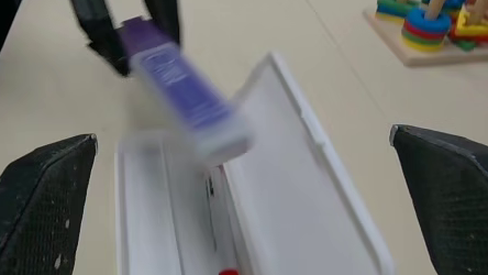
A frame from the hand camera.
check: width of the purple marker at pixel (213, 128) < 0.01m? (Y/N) N
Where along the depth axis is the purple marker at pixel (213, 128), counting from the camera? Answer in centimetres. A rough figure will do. 19
